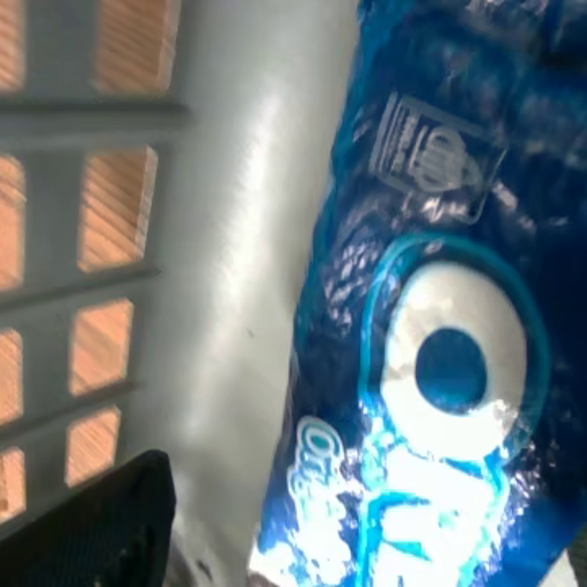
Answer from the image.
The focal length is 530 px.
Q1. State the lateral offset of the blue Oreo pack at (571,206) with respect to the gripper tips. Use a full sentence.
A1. I need to move sideways to line up with the blue Oreo pack at (571,206), and the move is 2.3 centimetres to the right.

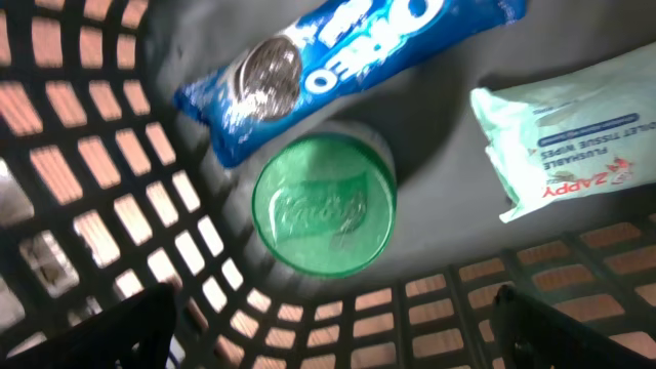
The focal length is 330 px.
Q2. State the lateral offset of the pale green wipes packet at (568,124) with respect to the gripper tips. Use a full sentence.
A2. I need to move sideways to line up with the pale green wipes packet at (568,124), and the move is 12.7 centimetres to the right.

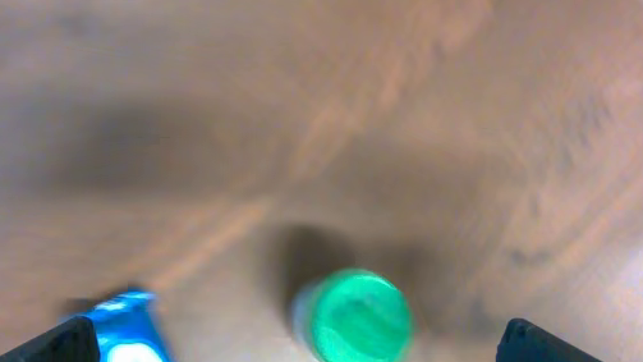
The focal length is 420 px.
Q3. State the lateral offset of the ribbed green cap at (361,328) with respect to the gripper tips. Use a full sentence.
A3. I need to move sideways to line up with the ribbed green cap at (361,328), and the move is 4.4 centimetres to the right.

